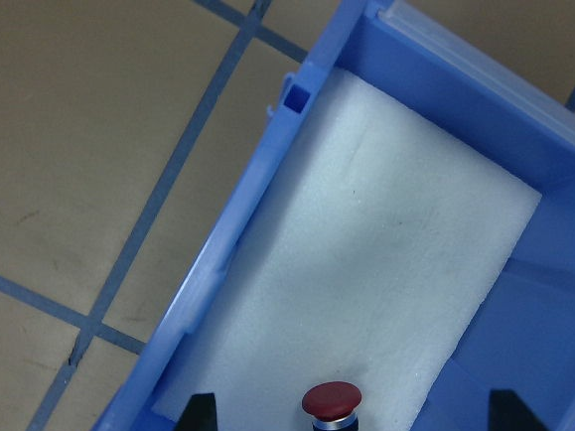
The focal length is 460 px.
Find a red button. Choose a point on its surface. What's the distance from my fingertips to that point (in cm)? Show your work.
Where the fingertips would meet: at (349, 405), depth ≈ 16.0 cm
Red button: at (329, 401), depth ≈ 28.8 cm
Forward = object depth - fingertip depth = 28.8 - 16.0 = 12.8 cm
Right of the fingertips ≈ -0.3 cm
Down from the fingertips ≈ 4.4 cm
Distance = sqrt(forward^2 + right^2 + down^2) = sqrt(12.8^2 + (-0.3)^2 + 4.4^2) = 13.5 cm
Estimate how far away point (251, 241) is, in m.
0.300
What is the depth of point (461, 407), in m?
0.293
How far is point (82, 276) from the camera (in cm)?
31.7
